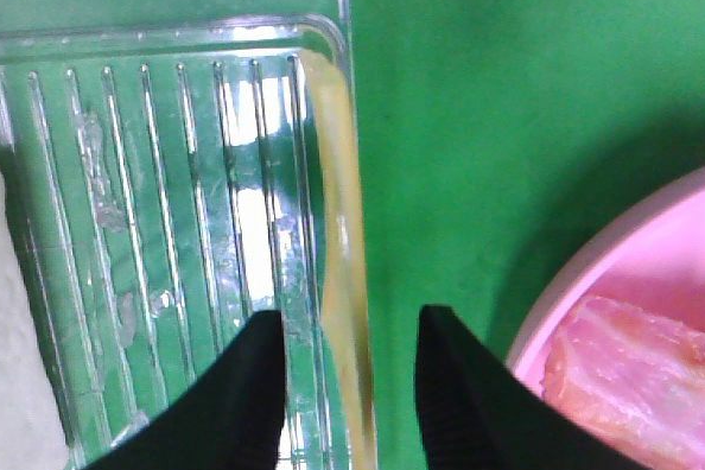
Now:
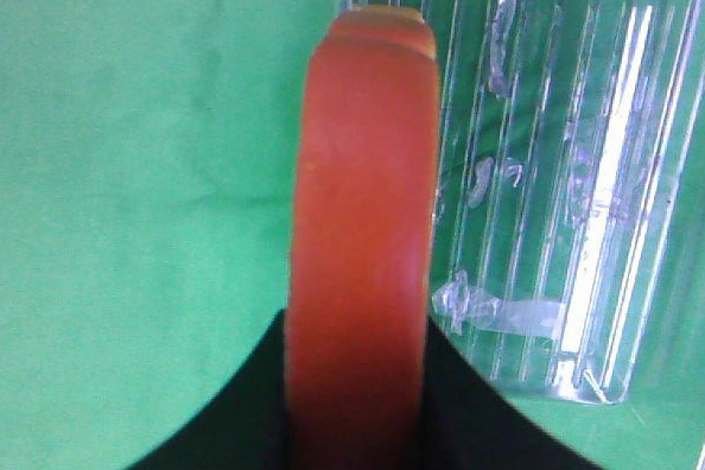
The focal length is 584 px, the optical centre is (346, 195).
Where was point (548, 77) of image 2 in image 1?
[164, 203]
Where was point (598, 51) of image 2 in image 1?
[207, 169]
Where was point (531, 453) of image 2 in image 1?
on the gripper
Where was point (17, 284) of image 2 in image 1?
out of view
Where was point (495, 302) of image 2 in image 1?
hidden
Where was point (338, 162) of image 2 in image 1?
out of view
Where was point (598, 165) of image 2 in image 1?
[249, 285]
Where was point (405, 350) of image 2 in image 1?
moved
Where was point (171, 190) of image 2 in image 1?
out of view
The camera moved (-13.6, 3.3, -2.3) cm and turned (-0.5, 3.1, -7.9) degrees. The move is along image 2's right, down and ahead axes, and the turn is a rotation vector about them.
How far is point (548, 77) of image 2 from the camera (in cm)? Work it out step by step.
Match in image 1: (164, 203)
Lens distortion: small
With the camera's turn undone = (164, 203) rotated by (0.5, -3.1, 7.9) degrees = (130, 170)
Disparity in x = 130 - 548 = -418 px
Pixels from centre = 130 - 346 = -216 px
Depth = (focal length · move right - pixels from centre · move ahead) / disparity = (584 · (-13.6) - (-216) · (-2.3)) / (-418) = (-7942.4 - 496.8) / (-418) = -8439.2 / (-418) = 20.2 cm
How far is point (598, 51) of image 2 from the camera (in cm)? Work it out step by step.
Match in image 1: (207, 169)
Lens distortion: small
With the camera's turn undone = (207, 169) rotated by (0.5, -3.1, 7.9) degrees = (179, 142)
Disparity in x = 179 - 598 = -419 px
Pixels from centre = 179 - 346 = -167 px
Depth = (focal length · move right - pixels from centre · move ahead) / disparity = (584 · (-13.6) - (-167) · (-2.3)) / (-419) = (-7942.4 - 384.1) / (-419) = -8326.5 / (-419) = 19.9 cm
